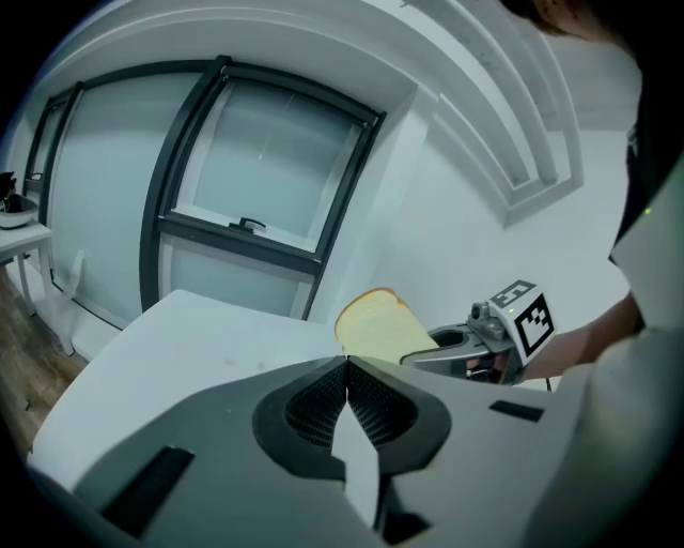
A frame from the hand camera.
* **the bread seen at (376, 325) camera distance (cm):** 18.9
